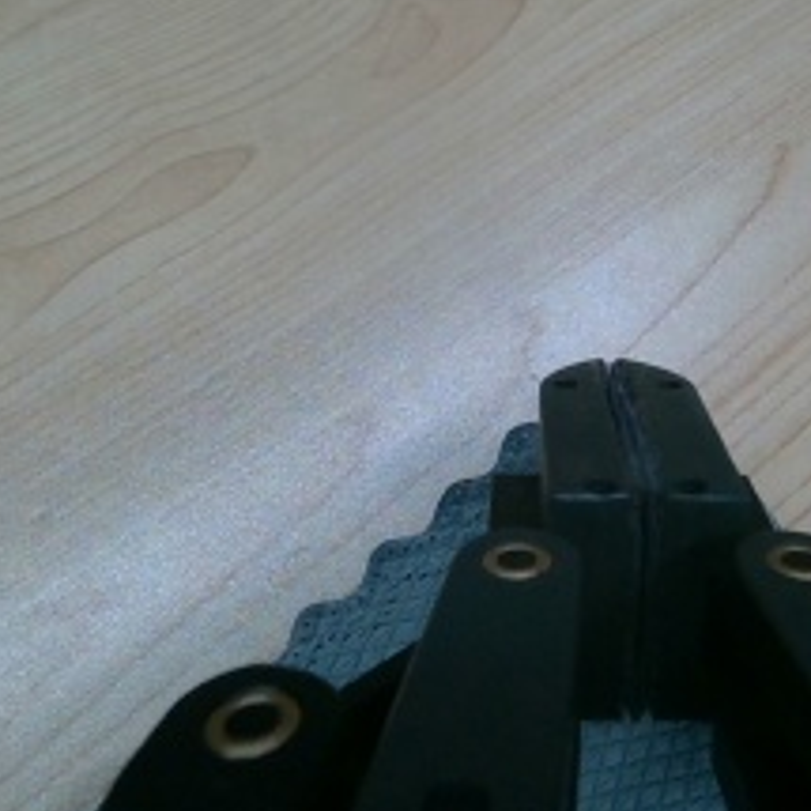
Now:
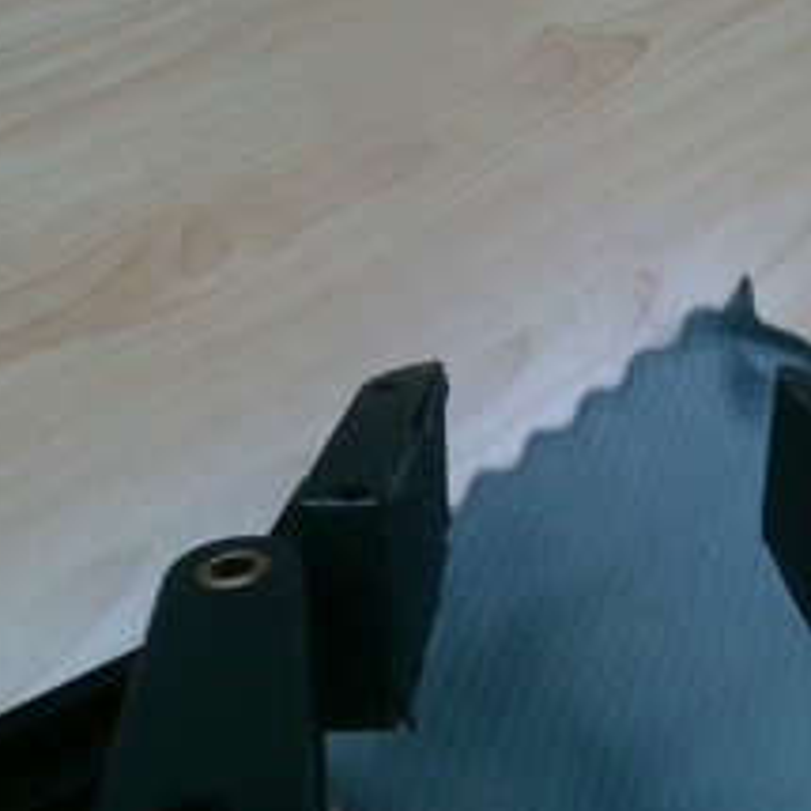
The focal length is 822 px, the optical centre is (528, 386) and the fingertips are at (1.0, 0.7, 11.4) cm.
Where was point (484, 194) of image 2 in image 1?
[316, 216]
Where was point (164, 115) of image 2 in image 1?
out of view
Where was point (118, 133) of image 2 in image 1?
out of view
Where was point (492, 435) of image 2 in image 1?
[323, 555]
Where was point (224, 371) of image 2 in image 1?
out of view
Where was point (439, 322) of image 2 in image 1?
[254, 398]
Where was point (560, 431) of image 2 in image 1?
[413, 539]
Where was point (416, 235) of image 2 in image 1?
[226, 278]
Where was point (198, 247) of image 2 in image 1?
out of view
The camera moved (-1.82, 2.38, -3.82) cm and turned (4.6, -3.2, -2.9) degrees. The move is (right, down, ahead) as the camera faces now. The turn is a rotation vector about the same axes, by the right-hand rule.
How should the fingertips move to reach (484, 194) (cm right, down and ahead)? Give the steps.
Match in image 1: (316, 216)
Lens distortion: small
Without the rotation = (316, 216) rotated by (-4.6, 3.2, 2.9) degrees = (374, 276)
Parallax in x = 374 − 484 = -110 px
Pixels from centre = 374 − 528 = -154 px
Depth = (focal length × move right − pixels from centre × move ahead) ÷ parallax = (822 × (-1.82) − (-154) × (-3.82)) ÷ (-110) = (-1496.04 − 588.28) ÷ (-110) = -2084.32 ÷ (-110) = 18.9 cm
Right of the camera = (x − centre x) × depth ÷ focal length = (484 − 528) × 18.9 ÷ 822 = -1.0 cm
Down from the camera = (y − centre y) × depth ÷ focal length = (194 − 386) × 18.9 ÷ 822 = -4.4 cm
Offset = (right, down, depth) − fingertips = (-1.0, -4.4, 18.9) − (1.0, 0.7, 11.4) = (-2.0, -5.1, 7.5) cm
Would closing now pinch that exact spot? no
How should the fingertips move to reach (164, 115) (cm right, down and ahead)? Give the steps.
Match in image 1: out of view, so can't triangulate
Depth by eye ≈ 19.5 cm
Right of the camera = (x − centre x) × depth ÷ focal length = (164 − 528) × 19.5 ÷ 822 = -8.6 cm
Down from the camera = (y − centre y) × depth ÷ focal length = (115 − 386) × 19.5 ÷ 822 = -6.4 cm
Offset = (right, down, depth) − fingertips = (-8.6, -6.4, 19.5) − (1.0, 0.7, 11.4) = (-9.6, -7.1, 8.1) cm
Would closing now pinch that exact spot? no
